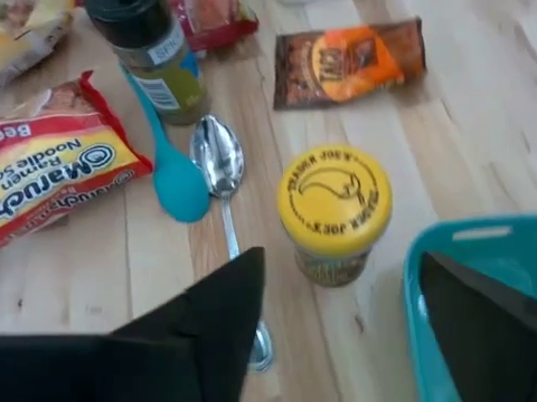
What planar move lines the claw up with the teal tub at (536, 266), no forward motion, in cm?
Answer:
Right: 13 cm / down: 6 cm
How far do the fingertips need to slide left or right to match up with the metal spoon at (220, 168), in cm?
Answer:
Left: 8 cm
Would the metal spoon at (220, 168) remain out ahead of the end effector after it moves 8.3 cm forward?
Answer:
Yes
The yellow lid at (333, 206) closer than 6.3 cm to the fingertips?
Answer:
Yes
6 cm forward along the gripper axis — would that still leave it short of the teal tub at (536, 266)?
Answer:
Yes
